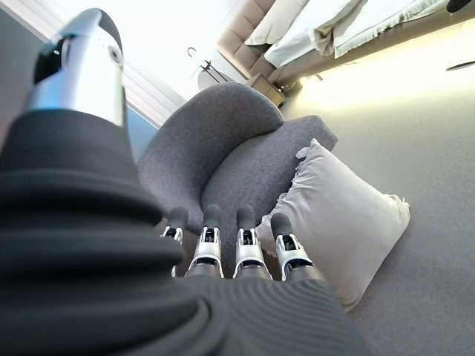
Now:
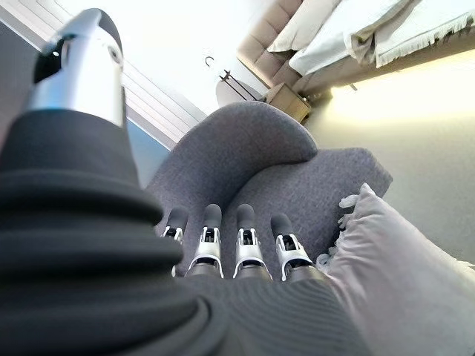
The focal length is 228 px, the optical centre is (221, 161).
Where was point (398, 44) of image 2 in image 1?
[350, 37]
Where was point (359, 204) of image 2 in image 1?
[309, 152]
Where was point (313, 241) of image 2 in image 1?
[277, 183]
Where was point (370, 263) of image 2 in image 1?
[314, 189]
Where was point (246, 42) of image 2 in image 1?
[225, 35]
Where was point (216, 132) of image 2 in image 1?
[200, 111]
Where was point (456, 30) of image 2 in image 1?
[392, 25]
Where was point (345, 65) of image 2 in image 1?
[311, 57]
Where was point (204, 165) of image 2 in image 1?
[190, 140]
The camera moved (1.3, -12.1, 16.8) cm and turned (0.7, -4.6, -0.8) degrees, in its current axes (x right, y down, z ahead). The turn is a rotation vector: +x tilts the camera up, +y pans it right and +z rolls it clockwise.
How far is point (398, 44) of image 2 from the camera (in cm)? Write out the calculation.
Same point in image 1: (350, 37)
Lens distortion: too large to triangulate
Depth by eye ≈ 108.1 cm
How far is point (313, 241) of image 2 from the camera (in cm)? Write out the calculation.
Same point in image 1: (277, 183)
Lens distortion: small
With the camera's turn undone = (277, 183) rotated by (-0.7, 4.6, 0.8) degrees = (297, 187)
Disparity in y = 187 - 241 = -54 px
Pixels from centre = 187 - 161 = 26 px
Depth = (focal length · move down - pixels from centre · move ahead) / disparity = (228 · (-12.1) - 26 · 16.8) / (-54) = (-2758.8 - 436.8) / (-54) = -3195.6 / (-54) = 59.2 cm
